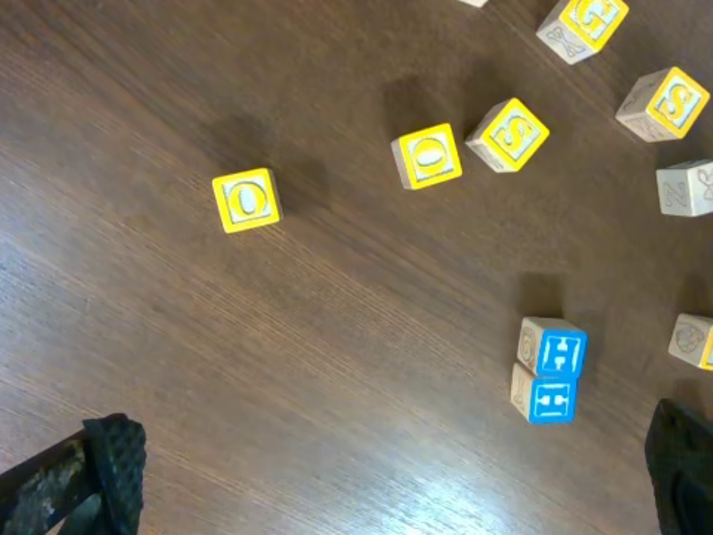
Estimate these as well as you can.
Distance from camera: which is greater, the surface at column 317, row 419 or the surface at column 76, row 449?
Answer:
The surface at column 317, row 419, by depth.
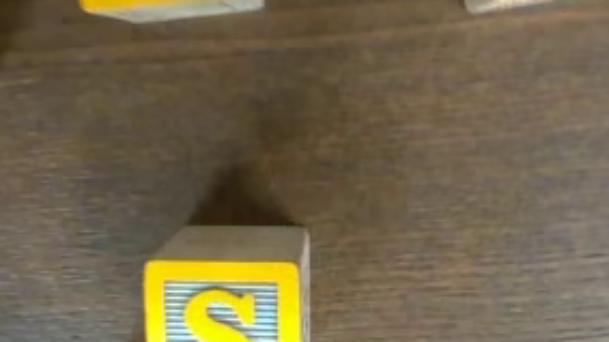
Distance from camera: which is greater, the surface at column 571, row 13 or the surface at column 106, row 1?
Answer:
The surface at column 571, row 13, by depth.
